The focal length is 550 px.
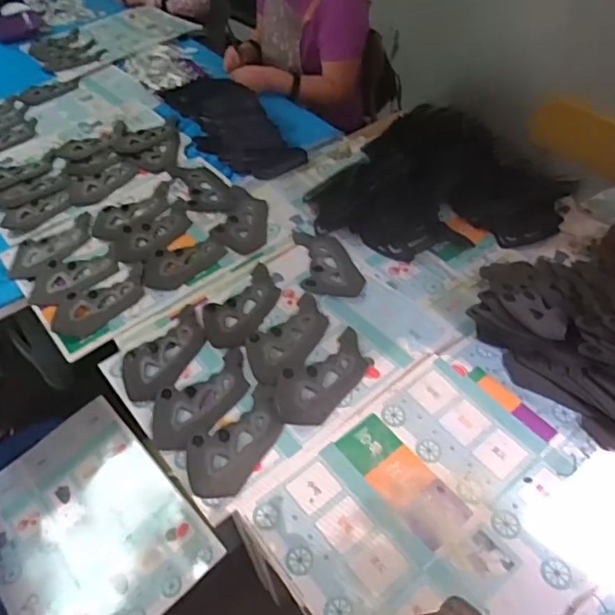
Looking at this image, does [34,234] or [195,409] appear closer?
[195,409]

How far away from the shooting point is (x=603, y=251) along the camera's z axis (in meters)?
1.134

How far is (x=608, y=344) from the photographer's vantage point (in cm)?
91.7

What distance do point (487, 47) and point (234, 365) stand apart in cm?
184.1

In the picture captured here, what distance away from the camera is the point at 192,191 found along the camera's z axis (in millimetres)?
1387

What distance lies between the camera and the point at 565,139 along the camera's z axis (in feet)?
6.405

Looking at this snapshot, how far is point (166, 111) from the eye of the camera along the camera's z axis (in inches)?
66.68

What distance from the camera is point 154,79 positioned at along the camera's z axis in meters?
1.763

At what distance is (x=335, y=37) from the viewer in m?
1.727

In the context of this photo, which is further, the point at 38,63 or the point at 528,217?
the point at 38,63

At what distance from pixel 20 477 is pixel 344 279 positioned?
0.926 meters

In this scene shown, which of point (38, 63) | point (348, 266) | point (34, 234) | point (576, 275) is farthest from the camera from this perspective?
point (38, 63)

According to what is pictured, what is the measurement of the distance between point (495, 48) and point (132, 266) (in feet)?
5.673

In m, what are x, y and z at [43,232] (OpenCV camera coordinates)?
(-0.628, -0.178, 1.304)

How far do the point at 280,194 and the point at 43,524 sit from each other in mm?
941

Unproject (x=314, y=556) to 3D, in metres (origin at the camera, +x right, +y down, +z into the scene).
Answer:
(0.010, 0.354, 0.780)

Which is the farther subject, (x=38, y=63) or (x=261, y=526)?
(x=38, y=63)

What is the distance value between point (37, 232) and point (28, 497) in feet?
2.053

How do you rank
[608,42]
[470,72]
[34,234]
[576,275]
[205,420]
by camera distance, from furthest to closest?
1. [470,72]
2. [608,42]
3. [34,234]
4. [576,275]
5. [205,420]

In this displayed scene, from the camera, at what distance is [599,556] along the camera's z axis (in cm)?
76.5

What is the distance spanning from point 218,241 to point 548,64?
4.755 feet

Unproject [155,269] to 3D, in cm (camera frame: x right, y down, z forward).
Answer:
(-33.2, -8.3, 120.0)

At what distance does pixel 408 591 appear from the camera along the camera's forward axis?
75.0 centimetres
